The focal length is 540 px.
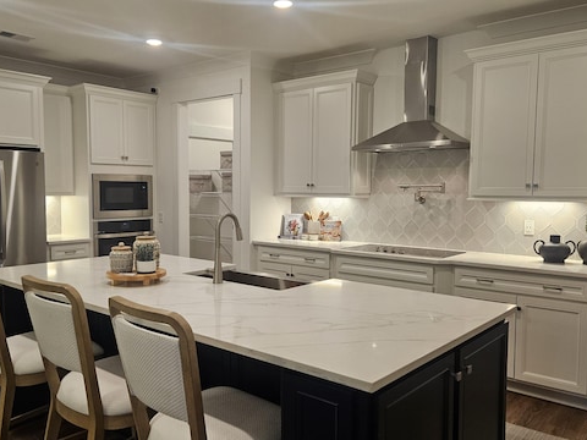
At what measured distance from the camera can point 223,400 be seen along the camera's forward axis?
6.50 ft

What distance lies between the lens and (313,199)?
539 centimetres

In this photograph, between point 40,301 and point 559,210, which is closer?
point 40,301

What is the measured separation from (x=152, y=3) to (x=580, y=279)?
3.28 meters

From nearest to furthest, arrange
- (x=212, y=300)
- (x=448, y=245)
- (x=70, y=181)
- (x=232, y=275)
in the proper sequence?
(x=212, y=300) → (x=232, y=275) → (x=448, y=245) → (x=70, y=181)

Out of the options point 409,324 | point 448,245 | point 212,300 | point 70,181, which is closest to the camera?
point 409,324

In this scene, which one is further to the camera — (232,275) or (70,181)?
(70,181)

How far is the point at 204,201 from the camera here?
6.72m

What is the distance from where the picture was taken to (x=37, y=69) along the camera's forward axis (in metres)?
5.35

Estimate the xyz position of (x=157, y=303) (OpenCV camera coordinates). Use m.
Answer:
(-0.58, 0.35, 2.25)

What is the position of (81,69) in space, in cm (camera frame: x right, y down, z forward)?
(-227, -162, 567)

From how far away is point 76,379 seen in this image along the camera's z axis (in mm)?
2172

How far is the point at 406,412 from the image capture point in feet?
5.25

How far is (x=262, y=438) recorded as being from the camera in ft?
5.75

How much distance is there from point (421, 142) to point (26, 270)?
2884 millimetres

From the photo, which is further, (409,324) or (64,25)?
(64,25)

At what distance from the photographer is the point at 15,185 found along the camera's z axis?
4609 mm

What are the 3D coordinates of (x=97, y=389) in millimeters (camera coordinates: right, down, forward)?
(-733, 633, 1980)

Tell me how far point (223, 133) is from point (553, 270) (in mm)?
4601

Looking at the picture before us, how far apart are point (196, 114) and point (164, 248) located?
1772mm

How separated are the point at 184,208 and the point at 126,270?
10.3 ft

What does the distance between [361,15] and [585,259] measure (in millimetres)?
2270

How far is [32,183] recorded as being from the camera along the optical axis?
474cm
